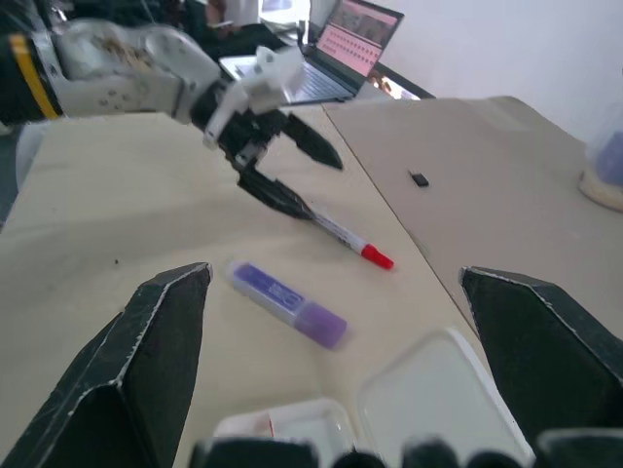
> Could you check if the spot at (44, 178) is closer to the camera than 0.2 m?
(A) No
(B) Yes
A
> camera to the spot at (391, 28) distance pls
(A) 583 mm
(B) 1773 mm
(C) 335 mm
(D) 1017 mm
D
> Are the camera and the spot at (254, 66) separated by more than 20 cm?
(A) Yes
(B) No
A
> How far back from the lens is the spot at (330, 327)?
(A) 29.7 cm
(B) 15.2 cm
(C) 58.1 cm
A
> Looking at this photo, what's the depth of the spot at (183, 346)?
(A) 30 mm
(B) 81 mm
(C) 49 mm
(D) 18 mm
B
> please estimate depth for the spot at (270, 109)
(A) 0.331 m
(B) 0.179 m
A
